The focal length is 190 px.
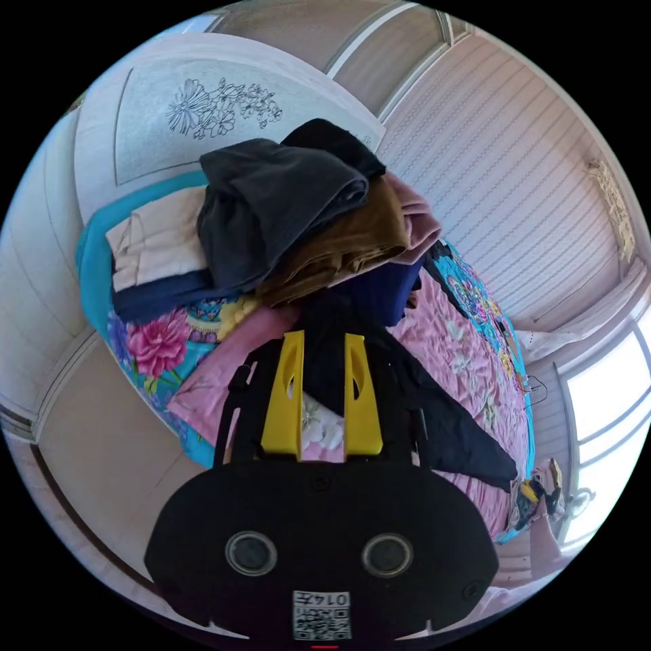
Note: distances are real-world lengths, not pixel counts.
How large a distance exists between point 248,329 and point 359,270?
18.5 centimetres

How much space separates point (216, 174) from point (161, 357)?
1.015 feet

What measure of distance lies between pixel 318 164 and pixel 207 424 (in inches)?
13.84

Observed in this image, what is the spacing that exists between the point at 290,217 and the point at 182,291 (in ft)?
0.631

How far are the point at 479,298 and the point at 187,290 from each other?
5.265ft

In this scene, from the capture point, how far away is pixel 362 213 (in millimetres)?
192

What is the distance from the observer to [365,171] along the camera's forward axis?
0.185 meters

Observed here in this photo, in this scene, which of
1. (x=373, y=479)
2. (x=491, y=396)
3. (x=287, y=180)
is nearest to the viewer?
(x=373, y=479)

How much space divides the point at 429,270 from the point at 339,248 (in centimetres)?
78.7

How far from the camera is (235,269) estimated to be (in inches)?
9.14

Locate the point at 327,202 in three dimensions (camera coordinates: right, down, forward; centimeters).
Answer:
(0.1, -13.5, 17.4)

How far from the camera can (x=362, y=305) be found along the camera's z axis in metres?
0.304

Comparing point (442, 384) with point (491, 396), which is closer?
point (442, 384)

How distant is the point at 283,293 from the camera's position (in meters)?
0.272

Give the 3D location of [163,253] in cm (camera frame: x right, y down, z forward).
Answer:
(-24.3, -11.6, 20.8)

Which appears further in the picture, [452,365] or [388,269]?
[452,365]

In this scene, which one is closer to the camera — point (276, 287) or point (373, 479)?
point (373, 479)

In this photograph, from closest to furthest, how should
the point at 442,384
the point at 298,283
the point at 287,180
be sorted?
the point at 287,180, the point at 298,283, the point at 442,384

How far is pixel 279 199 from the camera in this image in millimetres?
187

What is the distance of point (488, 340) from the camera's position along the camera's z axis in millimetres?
855

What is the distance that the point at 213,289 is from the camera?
25.9cm

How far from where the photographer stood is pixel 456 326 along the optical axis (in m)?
0.651

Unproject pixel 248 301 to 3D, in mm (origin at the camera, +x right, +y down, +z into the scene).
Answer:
(-135, -52, 310)
